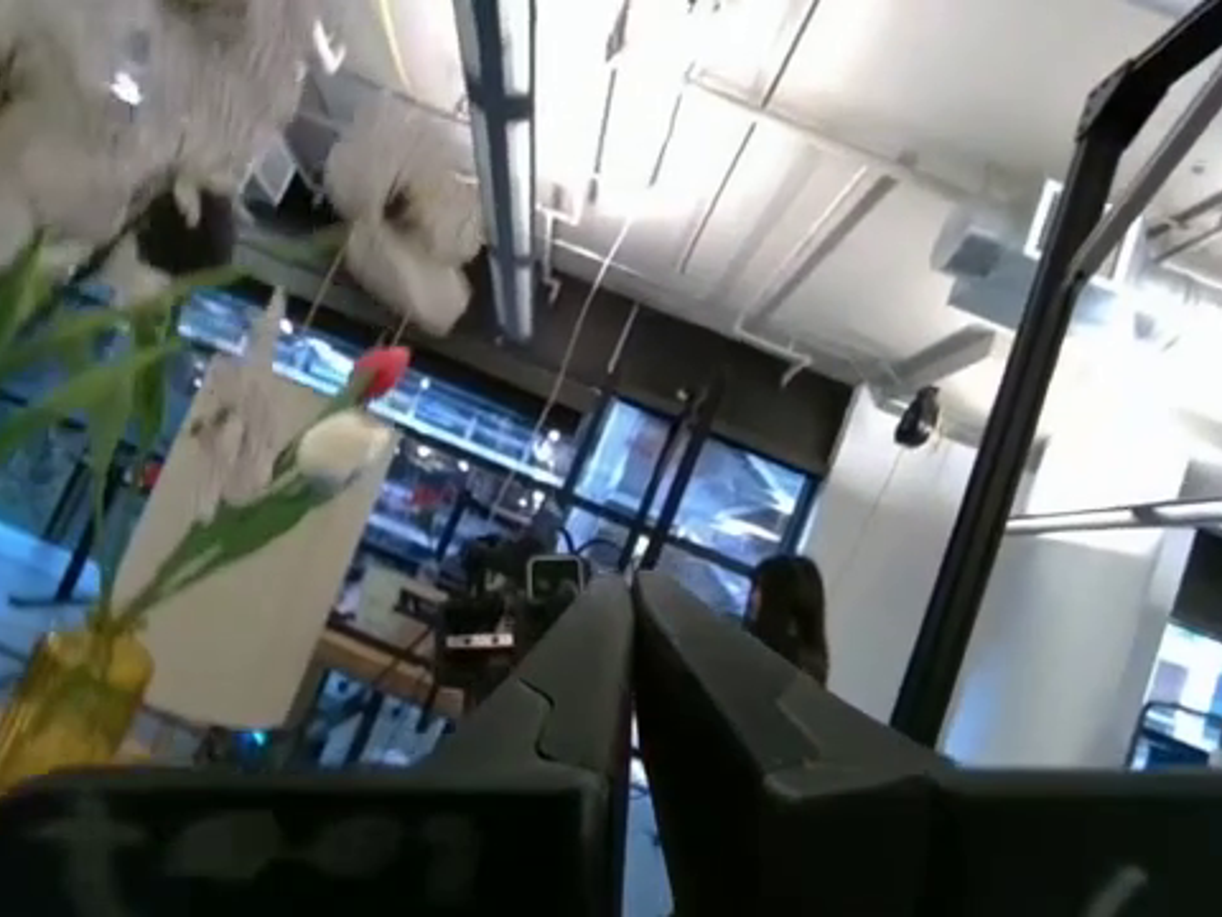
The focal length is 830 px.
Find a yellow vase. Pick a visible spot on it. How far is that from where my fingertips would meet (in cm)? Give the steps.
Where the fingertips would meet: at (639, 610), depth: about 11.0 cm
Yellow vase: at (67, 717), depth: about 42.1 cm
Ahead = object depth - fingertip depth = 42.1 - 11.0 = 31.1 cm
Right of the fingertips: about -26.5 cm
Down from the fingertips: about 11.0 cm
Straight-line distance = sqrt(ahead^2 + right^2 + down^2) = sqrt(31.1^2 + (-26.5)^2 + 11.0^2) = 42.3 cm
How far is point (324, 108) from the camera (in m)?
4.372
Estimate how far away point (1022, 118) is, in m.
2.821
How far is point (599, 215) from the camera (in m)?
4.259
